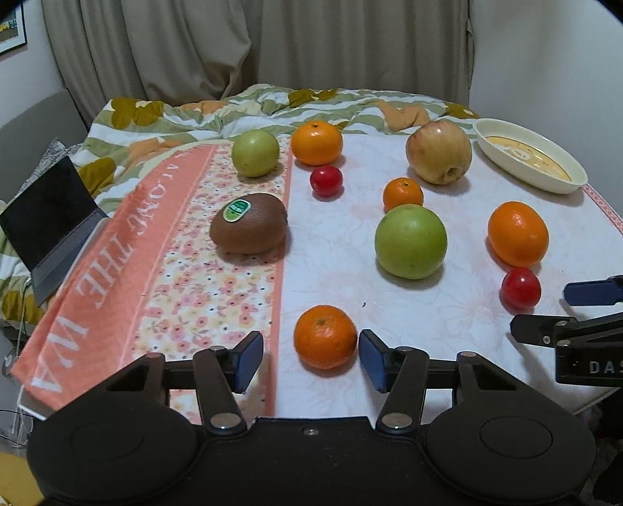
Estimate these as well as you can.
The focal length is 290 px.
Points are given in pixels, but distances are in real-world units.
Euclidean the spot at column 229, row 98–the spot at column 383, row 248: 49.7 in
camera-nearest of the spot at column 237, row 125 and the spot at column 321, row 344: the spot at column 321, row 344
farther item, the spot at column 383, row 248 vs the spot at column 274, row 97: the spot at column 274, row 97
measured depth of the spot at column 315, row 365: 6.2 in
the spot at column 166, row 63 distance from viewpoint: 38.9 in
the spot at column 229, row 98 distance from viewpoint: 43.5 in
